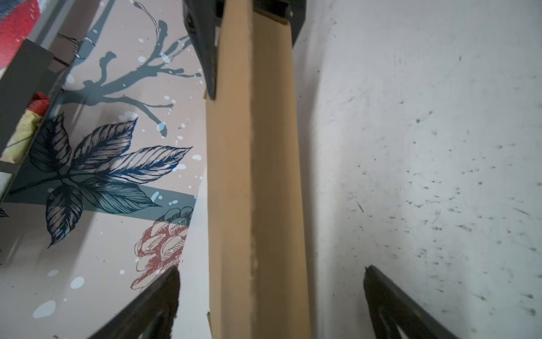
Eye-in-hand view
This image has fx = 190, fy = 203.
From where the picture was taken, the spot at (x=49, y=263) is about 42.3 cm away.
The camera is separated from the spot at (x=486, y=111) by 13.4 cm.
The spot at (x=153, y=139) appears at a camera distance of 56.3 cm.
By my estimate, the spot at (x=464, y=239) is 12.4 cm from the camera.
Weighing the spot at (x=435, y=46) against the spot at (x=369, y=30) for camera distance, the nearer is the spot at (x=435, y=46).
